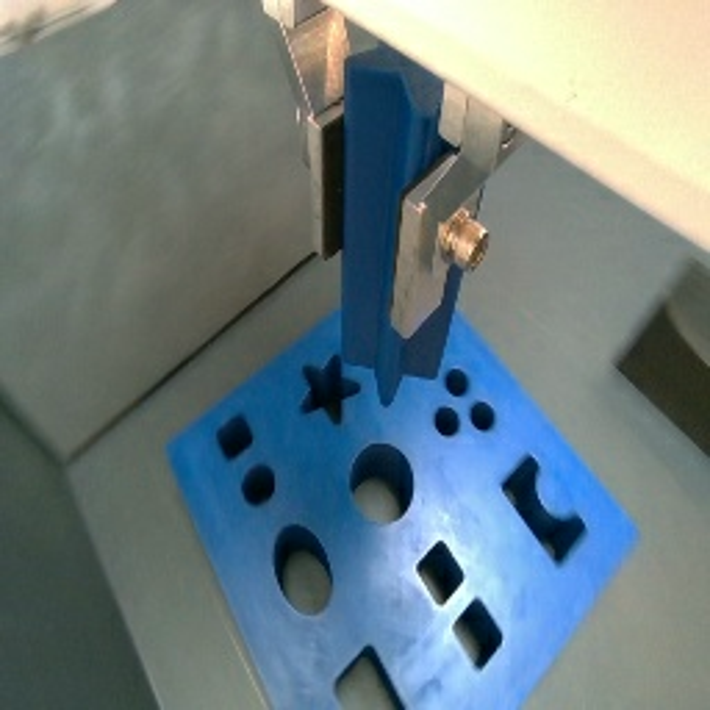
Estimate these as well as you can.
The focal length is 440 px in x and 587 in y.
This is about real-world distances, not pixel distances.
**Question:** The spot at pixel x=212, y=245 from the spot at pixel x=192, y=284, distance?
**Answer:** 31 mm.

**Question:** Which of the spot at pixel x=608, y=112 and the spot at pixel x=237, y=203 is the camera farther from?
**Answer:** The spot at pixel x=237, y=203.

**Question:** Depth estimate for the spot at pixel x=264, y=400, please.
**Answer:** 317 mm.

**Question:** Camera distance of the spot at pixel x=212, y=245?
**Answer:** 383 mm.

